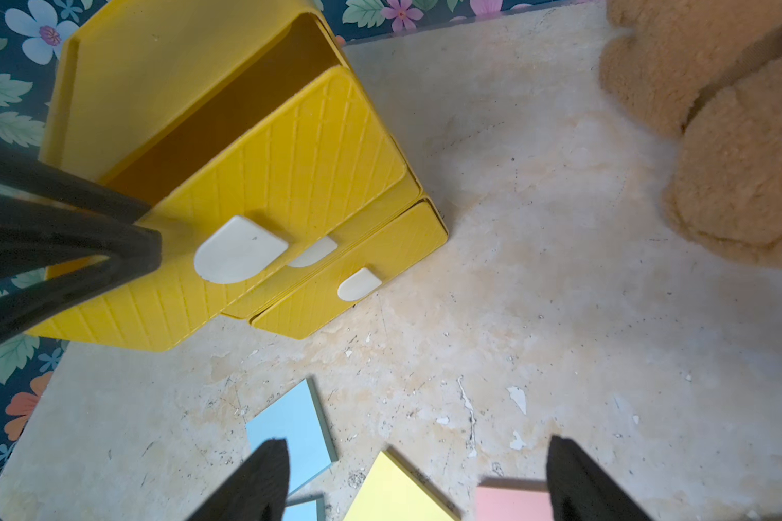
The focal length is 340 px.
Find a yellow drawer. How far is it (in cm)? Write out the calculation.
Pixel: (413, 235)
Edge pixels: (271, 331), (439, 217)
Span in pixels = √((439 − 271)² + (331 − 217)²) = 203 px
Actual span ≈ 17.9 cm
Distance = focal length × actual span / span in pixels = 340 × 17.9 / 203 = 30.0 cm
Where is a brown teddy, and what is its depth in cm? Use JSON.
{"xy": [732, 68], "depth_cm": 21.5}
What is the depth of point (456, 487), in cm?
26.2
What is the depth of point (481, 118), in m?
0.381
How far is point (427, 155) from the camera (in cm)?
39.1
